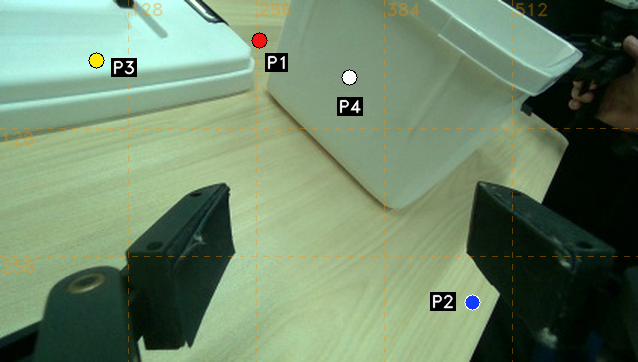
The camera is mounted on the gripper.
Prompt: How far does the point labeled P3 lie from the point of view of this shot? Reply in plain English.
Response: I'd estimate 212 millimeters.

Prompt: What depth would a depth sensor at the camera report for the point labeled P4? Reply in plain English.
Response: I'd estimate 248 millimeters.

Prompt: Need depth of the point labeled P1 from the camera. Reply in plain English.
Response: 381 millimeters, roughly.

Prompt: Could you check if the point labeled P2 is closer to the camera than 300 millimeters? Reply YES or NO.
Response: YES

